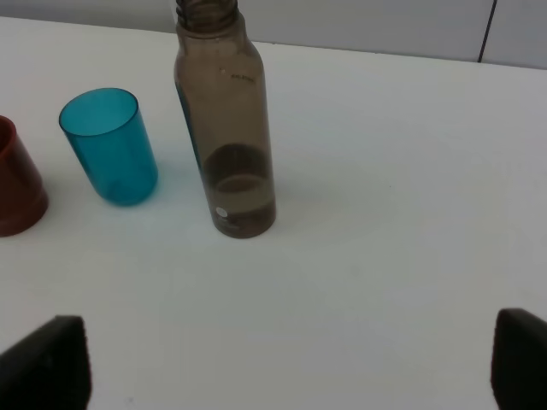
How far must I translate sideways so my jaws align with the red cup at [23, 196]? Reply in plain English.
Just about 211mm left.
